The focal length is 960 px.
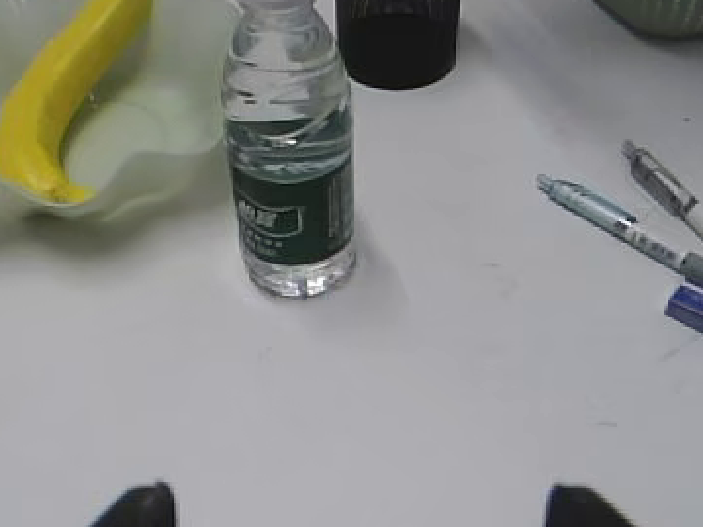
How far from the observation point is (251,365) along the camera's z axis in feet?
1.489

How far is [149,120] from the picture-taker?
1.920ft

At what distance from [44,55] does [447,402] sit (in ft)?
1.036

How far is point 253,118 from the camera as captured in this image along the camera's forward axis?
1.339ft

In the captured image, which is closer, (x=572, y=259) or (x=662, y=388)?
(x=662, y=388)

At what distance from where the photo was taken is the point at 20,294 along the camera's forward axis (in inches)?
19.24

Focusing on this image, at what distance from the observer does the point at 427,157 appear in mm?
559

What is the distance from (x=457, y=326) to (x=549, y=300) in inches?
1.93

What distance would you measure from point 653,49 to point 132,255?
0.358 metres

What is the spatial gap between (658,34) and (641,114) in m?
0.083

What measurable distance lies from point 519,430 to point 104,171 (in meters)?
0.279

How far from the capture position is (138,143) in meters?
0.568

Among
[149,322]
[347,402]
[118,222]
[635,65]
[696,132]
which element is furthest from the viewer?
[635,65]

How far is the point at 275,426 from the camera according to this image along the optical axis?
0.430m

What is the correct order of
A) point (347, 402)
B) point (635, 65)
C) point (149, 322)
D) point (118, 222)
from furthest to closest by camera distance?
point (635, 65) → point (118, 222) → point (149, 322) → point (347, 402)

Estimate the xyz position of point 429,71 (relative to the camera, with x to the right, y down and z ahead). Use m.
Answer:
(0.049, -0.119, 0.605)

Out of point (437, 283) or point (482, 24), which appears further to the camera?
point (482, 24)

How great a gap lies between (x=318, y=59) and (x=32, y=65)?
0.238 meters

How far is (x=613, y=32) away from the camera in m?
0.645

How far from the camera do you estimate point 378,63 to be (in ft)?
1.964

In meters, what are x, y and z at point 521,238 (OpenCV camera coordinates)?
(0.090, -0.013, 0.511)

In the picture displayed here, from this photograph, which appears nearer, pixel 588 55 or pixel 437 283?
pixel 437 283

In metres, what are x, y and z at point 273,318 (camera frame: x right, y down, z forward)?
(-0.039, 0.027, 0.474)
